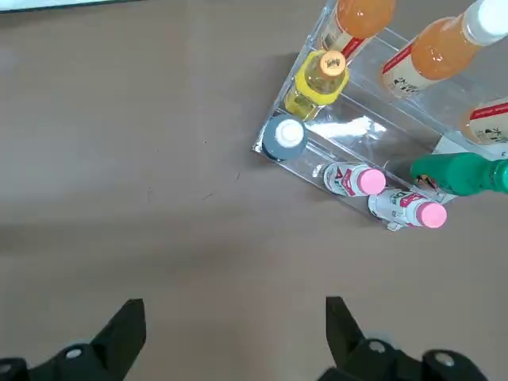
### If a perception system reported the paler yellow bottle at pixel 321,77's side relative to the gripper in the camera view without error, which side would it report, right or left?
Right

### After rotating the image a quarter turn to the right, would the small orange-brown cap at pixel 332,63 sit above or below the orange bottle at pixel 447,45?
Above

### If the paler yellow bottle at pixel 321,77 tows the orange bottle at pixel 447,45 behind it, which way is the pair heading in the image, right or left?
Left

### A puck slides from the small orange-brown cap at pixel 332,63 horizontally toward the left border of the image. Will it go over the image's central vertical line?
Yes

